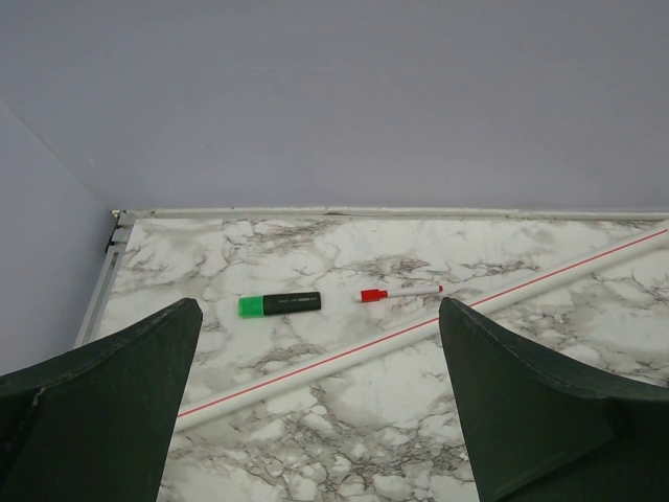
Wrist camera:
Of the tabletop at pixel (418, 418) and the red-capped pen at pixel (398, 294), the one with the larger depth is the red-capped pen.
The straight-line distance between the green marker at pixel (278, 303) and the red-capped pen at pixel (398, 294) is 15 cm.
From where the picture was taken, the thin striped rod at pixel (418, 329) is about 50 cm away.
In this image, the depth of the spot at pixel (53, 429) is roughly 7 cm.
